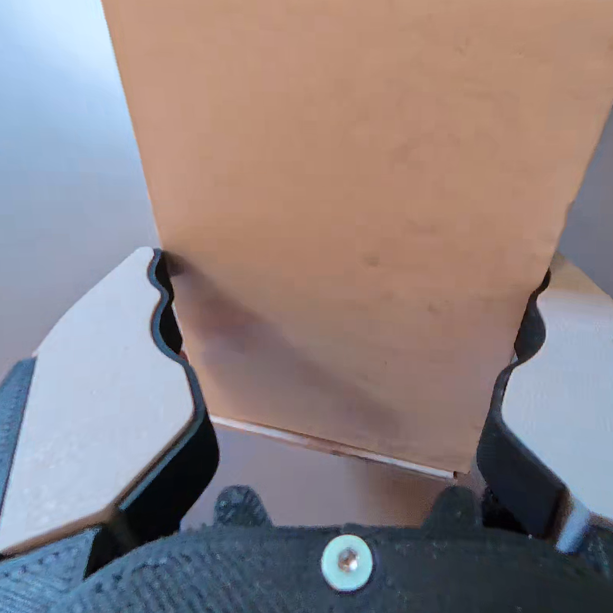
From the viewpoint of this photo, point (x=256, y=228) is 0.111 m away.
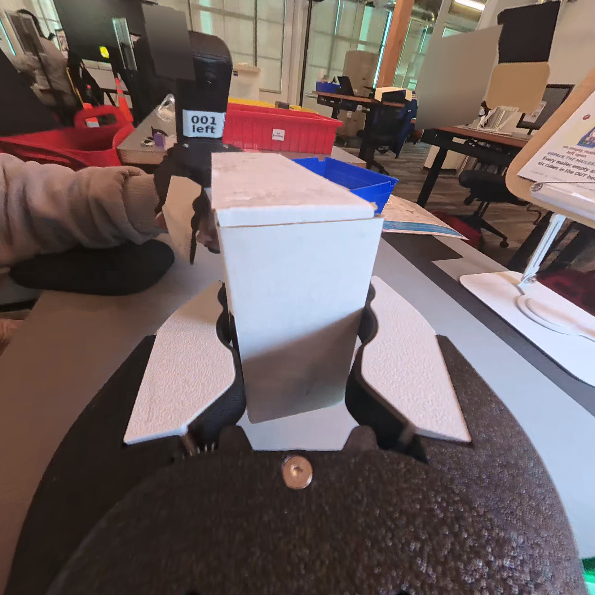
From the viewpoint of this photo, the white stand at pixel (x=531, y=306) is 0.384 m away.
